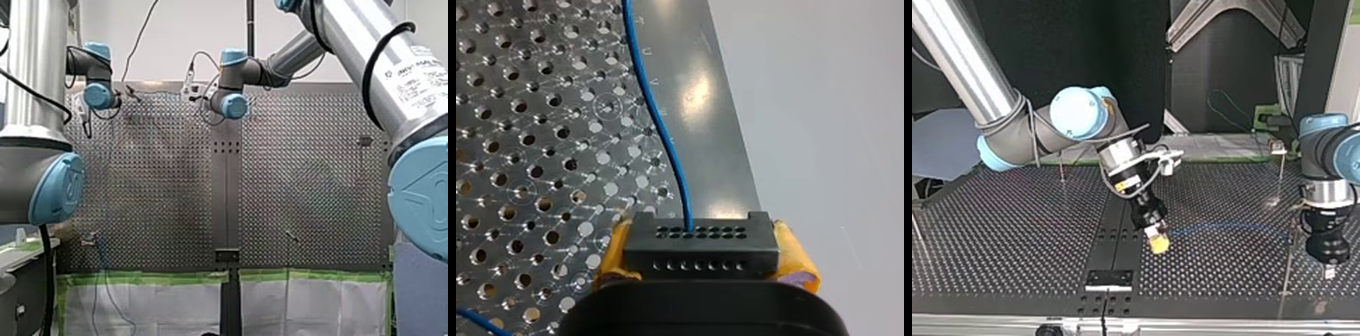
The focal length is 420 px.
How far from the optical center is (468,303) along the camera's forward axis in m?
0.237

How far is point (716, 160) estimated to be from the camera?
0.275m

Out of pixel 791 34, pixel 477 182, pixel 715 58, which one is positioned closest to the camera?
pixel 477 182

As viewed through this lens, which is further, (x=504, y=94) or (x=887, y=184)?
(x=887, y=184)

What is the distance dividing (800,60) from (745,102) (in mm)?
56

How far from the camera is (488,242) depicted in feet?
0.796

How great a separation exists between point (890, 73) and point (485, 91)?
28.6cm

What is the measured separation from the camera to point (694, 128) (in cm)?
27.5

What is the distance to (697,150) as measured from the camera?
27.3 centimetres

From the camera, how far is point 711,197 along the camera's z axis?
271 mm

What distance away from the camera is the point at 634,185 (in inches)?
10.33

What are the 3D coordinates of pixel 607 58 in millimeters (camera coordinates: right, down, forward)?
(-46, -70, 274)

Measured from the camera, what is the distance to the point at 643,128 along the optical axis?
268mm

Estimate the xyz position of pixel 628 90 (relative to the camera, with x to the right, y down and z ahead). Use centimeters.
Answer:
(-3.2, -4.9, 26.9)

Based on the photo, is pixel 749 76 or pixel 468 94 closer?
pixel 468 94

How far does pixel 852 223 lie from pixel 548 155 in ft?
0.706

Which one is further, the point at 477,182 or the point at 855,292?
the point at 855,292

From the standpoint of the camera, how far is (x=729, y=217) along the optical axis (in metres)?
0.273

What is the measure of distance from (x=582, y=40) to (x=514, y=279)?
0.148 meters

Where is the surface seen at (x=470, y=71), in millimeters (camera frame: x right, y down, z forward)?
(-122, -56, 253)

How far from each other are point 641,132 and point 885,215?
19.0 cm

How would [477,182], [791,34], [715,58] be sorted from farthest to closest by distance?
[791,34], [715,58], [477,182]

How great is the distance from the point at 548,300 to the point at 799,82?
0.729 feet
